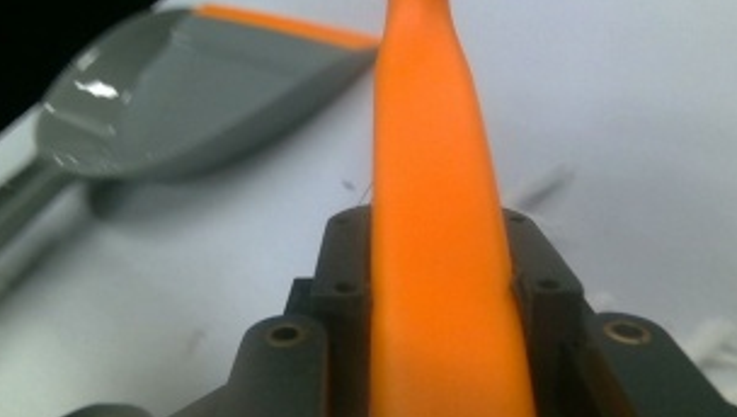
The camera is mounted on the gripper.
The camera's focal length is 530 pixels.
Would you say the surface at (161, 260) or the orange handle @ (444, 316) is farther from the camera?
Answer: The surface at (161, 260).
Would you say the surface at (15, 224) or the surface at (546, 226) is farther from the camera?
Answer: The surface at (15, 224).
Would you say the surface at (350, 255) or the surface at (682, 47) is farther from the camera?
Answer: The surface at (682, 47).
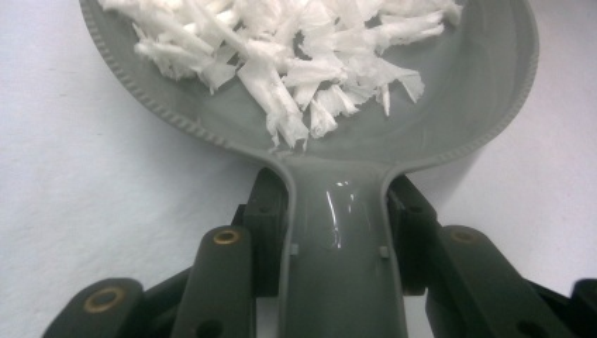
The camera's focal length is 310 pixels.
Would you say the scraps @ (296, 64) or the grey handle @ (341, 247) is farther from the camera?
Answer: The scraps.
Would you say the surface at (482, 80) or the surface at (0, 235) is farther from the camera?
Answer: The surface at (482, 80).
Would you say the surface at (345, 304) or the surface at (499, 142) is farther from the camera?
Answer: The surface at (499, 142).
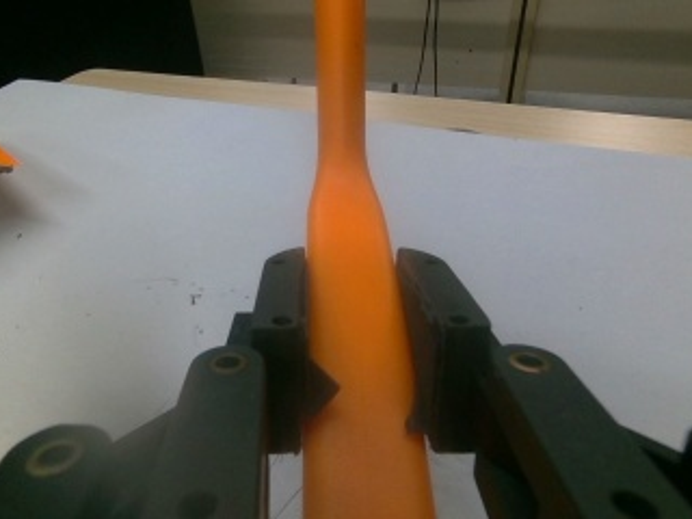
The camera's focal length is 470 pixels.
Would you say the orange handle @ (351, 284) or the surface at (288, 24) is farther from the camera?
Answer: The surface at (288, 24).
Would you say the surface at (72, 31) or the surface at (373, 466) is farther from the camera?
Answer: The surface at (72, 31).
Would you say the surface at (245, 366) or the surface at (530, 35) is farther from the camera?
Answer: The surface at (530, 35).
